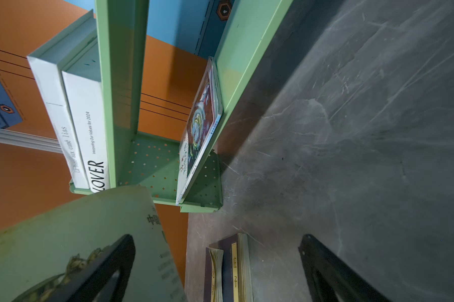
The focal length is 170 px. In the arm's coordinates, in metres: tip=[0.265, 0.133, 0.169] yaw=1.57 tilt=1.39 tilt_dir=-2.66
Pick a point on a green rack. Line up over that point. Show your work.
Green rack: pixel (142, 154)
Where the gripper would land: (394, 254)
Gap right in the image ≈ -0.355 m
Gap up in the image ≈ 0.237 m
Image right, in the arm's axes = (cos(yaw), sin(yaw)) = (cos(1.57), sin(1.57)) = (0.001, 1.000)
Image up, in the arm's axes = (-sin(yaw), cos(yaw)) = (-1.000, 0.001)
Move = gap right × image right + gap up × image up = -0.355 × (0.001, 1.000) + 0.237 × (-1.000, 0.001) = (-0.237, -0.355) m
Target = tip + move = (0.265, 0.133) + (-0.237, -0.355) = (0.028, -0.222) m
Length of the move = √((-0.237)² + (-0.355)²) = 0.427 m
Lined up to begin with (within 0.02 m)? 0.427 ≥ 0.02, so no
